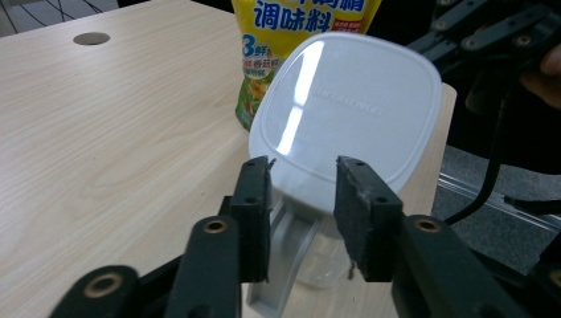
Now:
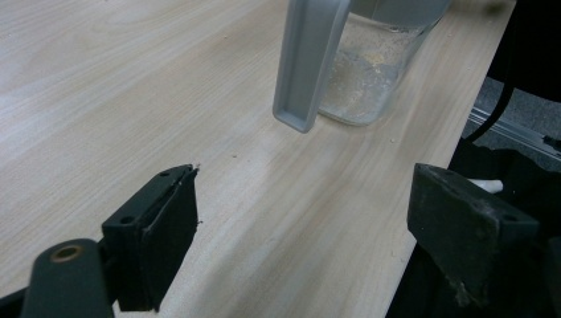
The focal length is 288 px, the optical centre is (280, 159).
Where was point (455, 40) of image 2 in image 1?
hidden
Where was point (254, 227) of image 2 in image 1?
out of view
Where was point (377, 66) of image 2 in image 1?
[334, 254]
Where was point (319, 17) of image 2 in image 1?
[279, 264]
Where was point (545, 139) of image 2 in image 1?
[506, 199]
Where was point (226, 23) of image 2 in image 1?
[204, 174]
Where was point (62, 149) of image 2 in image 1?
out of view
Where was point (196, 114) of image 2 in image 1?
hidden
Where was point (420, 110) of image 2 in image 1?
hidden
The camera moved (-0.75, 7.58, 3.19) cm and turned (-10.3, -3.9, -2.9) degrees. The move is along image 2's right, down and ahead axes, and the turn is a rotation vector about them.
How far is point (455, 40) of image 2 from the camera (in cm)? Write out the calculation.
In image 1: hidden, so can't triangulate
Depth ~ 26.2 cm
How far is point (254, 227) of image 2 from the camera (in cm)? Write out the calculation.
In image 1: out of view, so can't triangulate
Depth ~ 13.9 cm
